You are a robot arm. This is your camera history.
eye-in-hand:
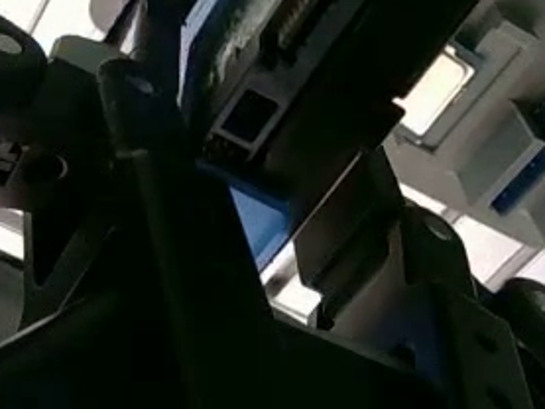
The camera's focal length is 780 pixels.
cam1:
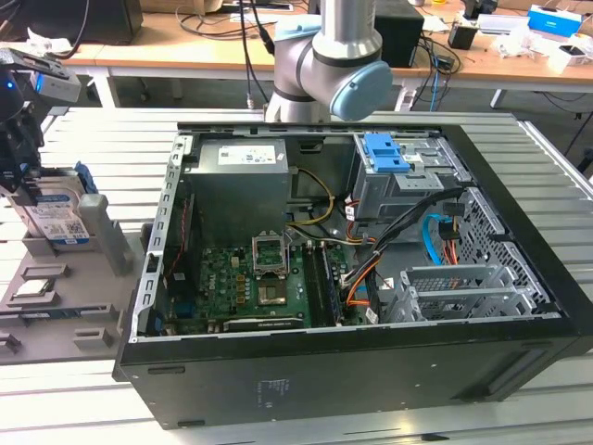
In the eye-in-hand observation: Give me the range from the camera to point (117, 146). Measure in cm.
9.6cm, roughly.
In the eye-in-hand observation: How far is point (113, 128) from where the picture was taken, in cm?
About 9.9cm.
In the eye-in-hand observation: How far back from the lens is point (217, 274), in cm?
Its depth is about 8.3cm.
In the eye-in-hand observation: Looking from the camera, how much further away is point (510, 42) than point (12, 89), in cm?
16.4cm, approximately.
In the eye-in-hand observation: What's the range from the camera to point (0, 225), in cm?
Estimated at 31.1cm.
